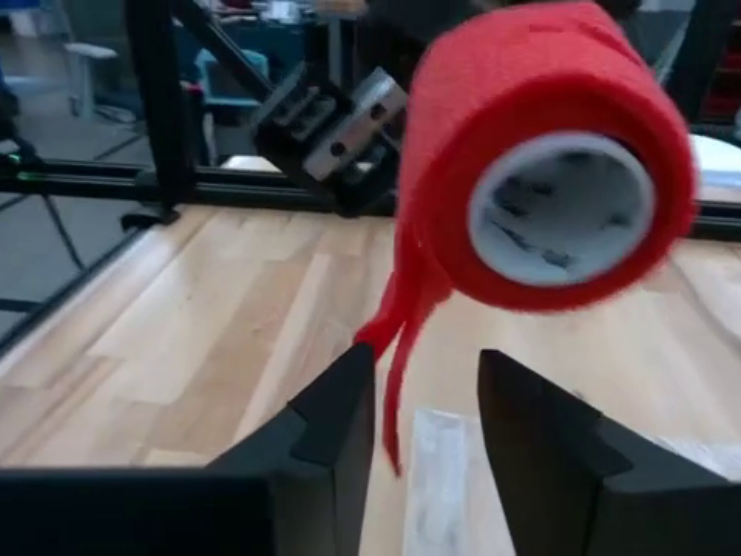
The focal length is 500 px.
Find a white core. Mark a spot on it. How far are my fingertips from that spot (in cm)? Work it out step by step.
Where the fingertips would meet: at (433, 365), depth ~ 10.9 cm
White core: at (564, 201), depth ~ 8.5 cm
Ahead = object depth - fingertip depth = 8.5 - 10.9 = -2.4 cm
Right of the fingertips ~ 2.0 cm
Down from the fingertips ~ -3.2 cm
Total distance = sqrt(ahead**2 + right**2 + down**2) = sqrt((-2.4)**2 + 2.0**2 + (-3.2)**2) = 4.5 cm
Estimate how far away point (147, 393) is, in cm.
31.9
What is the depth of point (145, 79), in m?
0.502
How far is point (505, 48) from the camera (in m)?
0.085
